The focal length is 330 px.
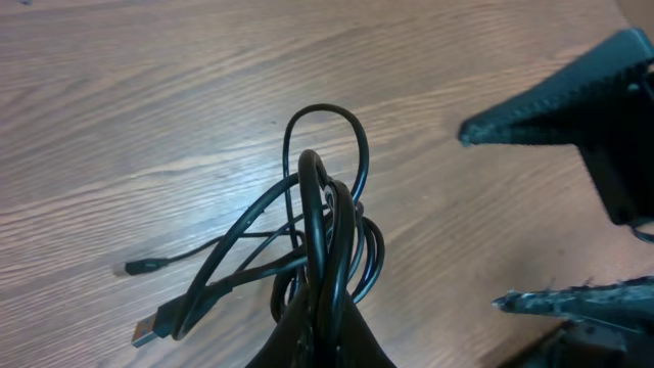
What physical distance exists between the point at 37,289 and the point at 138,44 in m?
0.276

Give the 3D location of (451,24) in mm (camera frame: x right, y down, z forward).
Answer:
(198, -258, 530)

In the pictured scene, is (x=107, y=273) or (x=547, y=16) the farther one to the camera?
(x=547, y=16)

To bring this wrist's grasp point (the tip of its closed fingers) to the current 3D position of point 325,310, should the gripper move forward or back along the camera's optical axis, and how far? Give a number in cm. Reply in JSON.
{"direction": "back", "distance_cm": 2.3}

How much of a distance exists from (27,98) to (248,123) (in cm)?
22.3

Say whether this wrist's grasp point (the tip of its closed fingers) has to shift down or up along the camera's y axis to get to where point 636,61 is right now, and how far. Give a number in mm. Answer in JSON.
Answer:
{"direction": "up", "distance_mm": 84}

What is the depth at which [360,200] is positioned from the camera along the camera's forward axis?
1.333 ft

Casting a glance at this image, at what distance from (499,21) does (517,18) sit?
0.150 ft

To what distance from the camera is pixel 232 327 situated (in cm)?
33.6

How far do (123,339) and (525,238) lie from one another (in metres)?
0.499

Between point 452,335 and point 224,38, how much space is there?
461 millimetres

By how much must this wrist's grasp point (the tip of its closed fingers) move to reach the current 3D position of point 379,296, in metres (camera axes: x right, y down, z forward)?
(0.061, 0.097, 0.290)

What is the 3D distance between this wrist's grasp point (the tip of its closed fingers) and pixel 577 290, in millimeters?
94

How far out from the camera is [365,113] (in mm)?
443

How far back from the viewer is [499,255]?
1.459 ft

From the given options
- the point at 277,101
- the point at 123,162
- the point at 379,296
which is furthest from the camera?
the point at 277,101

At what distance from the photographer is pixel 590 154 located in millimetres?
178

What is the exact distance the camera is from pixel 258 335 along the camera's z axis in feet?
1.115

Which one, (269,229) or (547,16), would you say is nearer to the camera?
(269,229)

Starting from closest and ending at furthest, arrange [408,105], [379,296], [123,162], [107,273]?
[107,273] → [123,162] → [379,296] → [408,105]

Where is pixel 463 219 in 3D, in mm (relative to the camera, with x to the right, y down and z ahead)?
(181, 47, 443)

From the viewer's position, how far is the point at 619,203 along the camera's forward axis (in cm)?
16.2

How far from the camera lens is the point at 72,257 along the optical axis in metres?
0.314

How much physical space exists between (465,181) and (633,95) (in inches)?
12.37

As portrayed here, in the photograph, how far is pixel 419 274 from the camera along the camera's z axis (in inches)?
15.98

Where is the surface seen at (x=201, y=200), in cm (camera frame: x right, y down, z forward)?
(-13.7, 1.8, 35.9)

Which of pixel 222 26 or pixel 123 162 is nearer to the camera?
pixel 123 162
